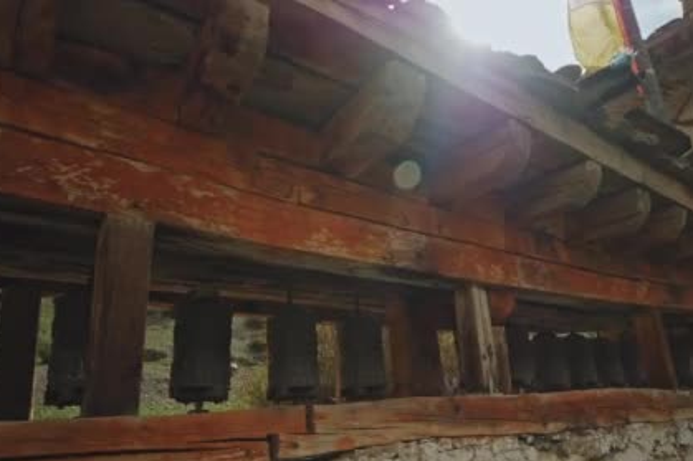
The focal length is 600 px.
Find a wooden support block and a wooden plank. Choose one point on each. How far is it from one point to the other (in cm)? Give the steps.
Wooden support block: at (118, 316), depth ≈ 140.0 cm
Wooden plank: at (505, 418), depth ≈ 205.5 cm
Gap in the image plane ≈ 113.8 cm
Depth gap = 205.5 - 140.0 = 65.5 cm
Straight-line distance = √(gap in the image plane² + depth gap²) = √(113.8² + 65.5²) = 131.3 cm
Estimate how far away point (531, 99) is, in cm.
192.5
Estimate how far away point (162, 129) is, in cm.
157.6
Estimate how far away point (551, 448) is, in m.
2.20
